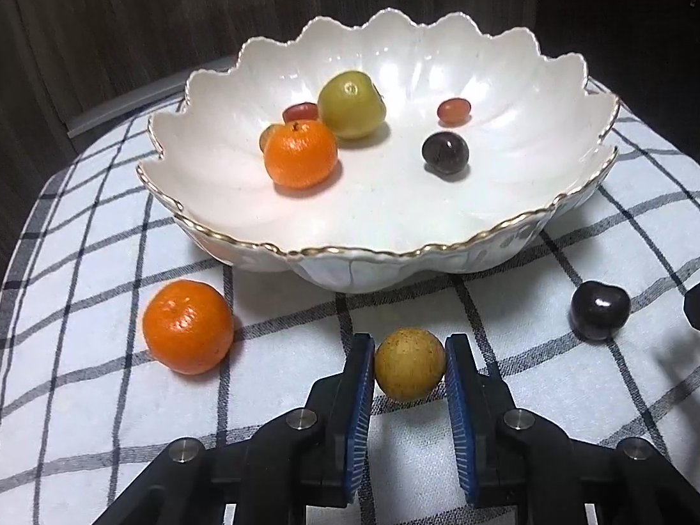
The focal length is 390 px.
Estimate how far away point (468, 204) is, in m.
0.223
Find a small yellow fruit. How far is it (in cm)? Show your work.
Position in the image: (409, 362)
Edges: (410, 328), (410, 402)
Apparent span = 402 - 328 = 74 px
Actual span ≈ 2.2 cm
Depth = focal length · actual span / apparent span = 390 · 2.2 / 74 = 11.6 cm
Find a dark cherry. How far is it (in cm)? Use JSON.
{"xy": [599, 310], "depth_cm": 15.6}
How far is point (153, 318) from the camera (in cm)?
14.5
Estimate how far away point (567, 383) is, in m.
0.153
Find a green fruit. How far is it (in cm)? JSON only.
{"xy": [351, 105], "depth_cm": 24.3}
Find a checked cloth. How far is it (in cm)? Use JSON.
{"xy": [94, 419], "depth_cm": 13.6}
